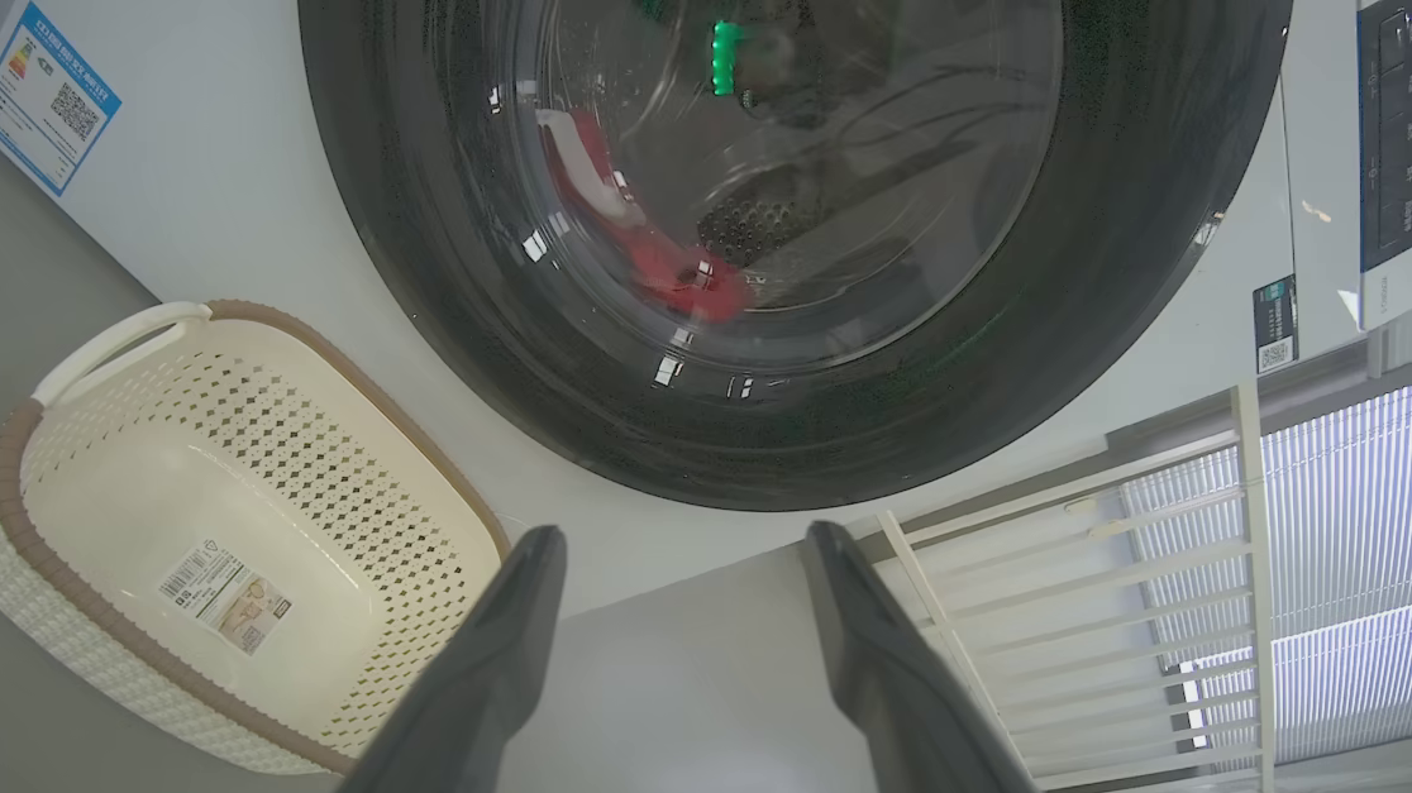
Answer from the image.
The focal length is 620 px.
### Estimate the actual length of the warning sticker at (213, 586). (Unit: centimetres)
8.0 centimetres.

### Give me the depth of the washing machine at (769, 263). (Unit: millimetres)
455 millimetres.

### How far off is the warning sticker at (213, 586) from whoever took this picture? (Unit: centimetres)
43.1 centimetres.

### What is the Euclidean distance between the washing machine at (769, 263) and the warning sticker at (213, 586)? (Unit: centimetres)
46.0 centimetres.

